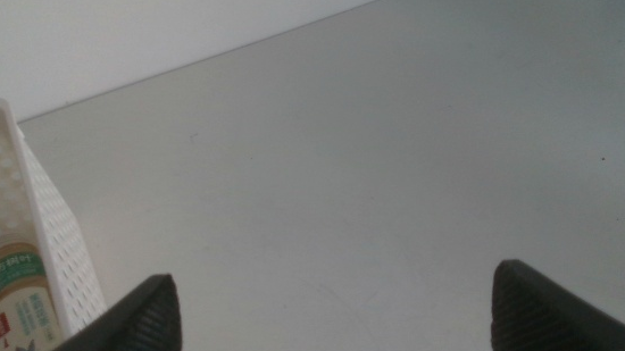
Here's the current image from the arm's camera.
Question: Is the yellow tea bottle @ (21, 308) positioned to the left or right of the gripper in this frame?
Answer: left

